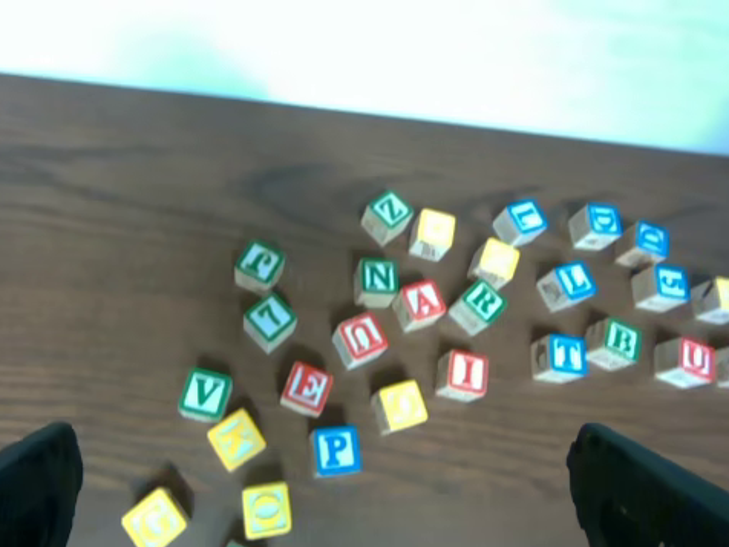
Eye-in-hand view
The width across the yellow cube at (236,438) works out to 0.031 m.
